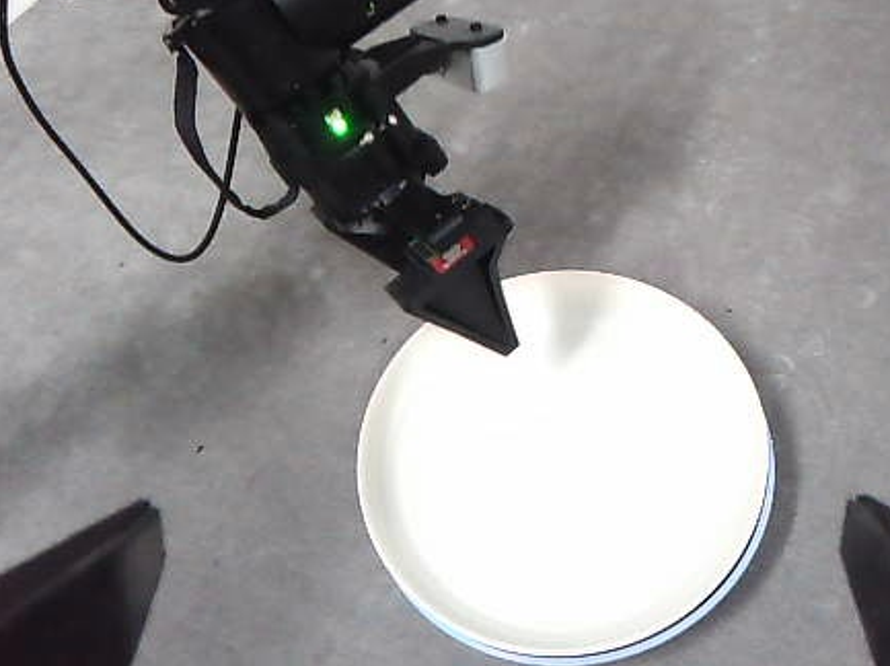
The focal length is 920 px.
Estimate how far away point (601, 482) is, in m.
0.47
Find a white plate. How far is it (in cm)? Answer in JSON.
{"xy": [564, 494], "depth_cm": 46.9}
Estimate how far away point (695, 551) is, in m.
0.43
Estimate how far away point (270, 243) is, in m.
0.62
